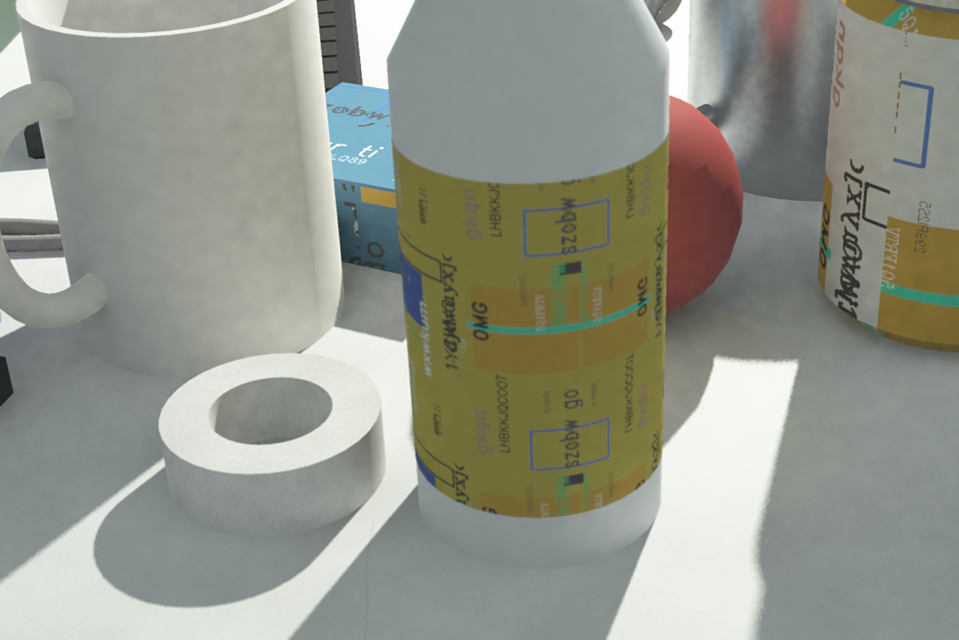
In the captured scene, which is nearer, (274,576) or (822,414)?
(274,576)

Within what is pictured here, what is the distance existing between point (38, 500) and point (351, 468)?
8.4 cm

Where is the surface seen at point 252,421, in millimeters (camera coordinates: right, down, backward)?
(-61, 27, -414)

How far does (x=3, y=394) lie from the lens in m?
0.439

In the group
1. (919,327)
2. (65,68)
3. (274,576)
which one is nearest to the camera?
(274,576)

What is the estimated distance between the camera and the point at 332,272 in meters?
0.465

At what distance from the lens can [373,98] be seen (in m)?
0.553

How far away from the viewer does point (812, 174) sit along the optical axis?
20.81 inches

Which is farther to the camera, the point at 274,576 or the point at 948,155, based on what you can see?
the point at 948,155

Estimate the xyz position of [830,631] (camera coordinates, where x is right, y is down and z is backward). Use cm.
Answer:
(7.8, 6.9, -34.2)

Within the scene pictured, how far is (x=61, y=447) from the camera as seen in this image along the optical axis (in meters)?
0.419

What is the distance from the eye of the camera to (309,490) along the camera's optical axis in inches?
14.83

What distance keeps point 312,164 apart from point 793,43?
0.562 ft

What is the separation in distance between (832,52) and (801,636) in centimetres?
23.3

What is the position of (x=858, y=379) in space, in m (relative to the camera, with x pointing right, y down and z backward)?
(0.106, 0.017, -0.432)

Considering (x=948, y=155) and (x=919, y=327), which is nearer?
(x=948, y=155)

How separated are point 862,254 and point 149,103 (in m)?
0.202

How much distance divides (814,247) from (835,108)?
0.075 meters

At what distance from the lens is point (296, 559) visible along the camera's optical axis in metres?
0.372

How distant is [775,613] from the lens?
0.348m

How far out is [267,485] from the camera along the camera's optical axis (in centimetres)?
37.3

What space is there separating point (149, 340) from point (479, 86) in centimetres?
17.2

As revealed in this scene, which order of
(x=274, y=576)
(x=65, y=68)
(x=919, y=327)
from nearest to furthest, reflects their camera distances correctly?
(x=274, y=576)
(x=65, y=68)
(x=919, y=327)
